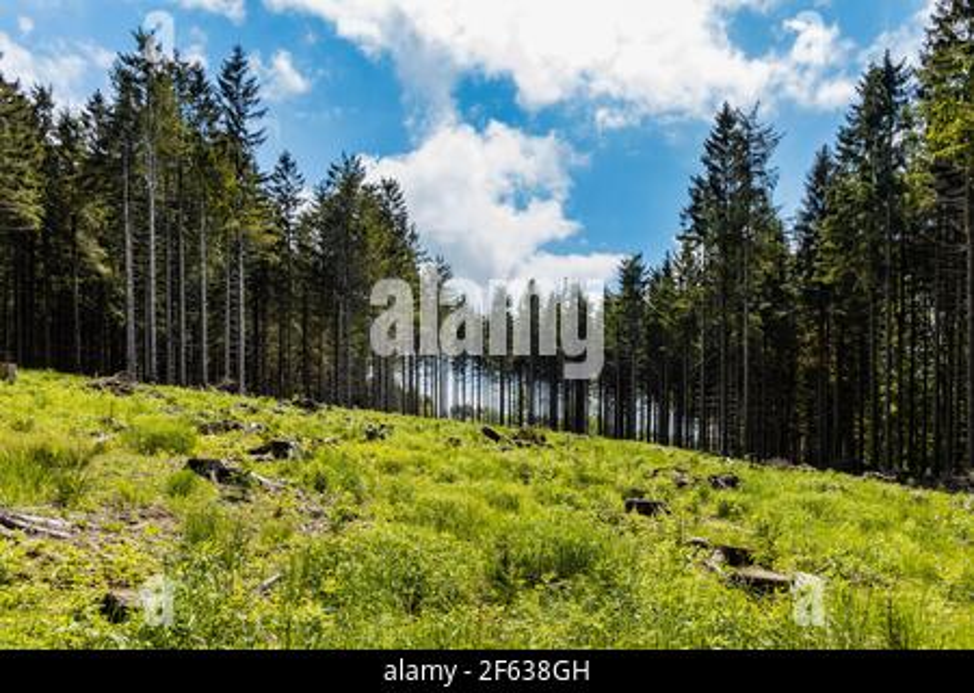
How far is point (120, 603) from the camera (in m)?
4.86
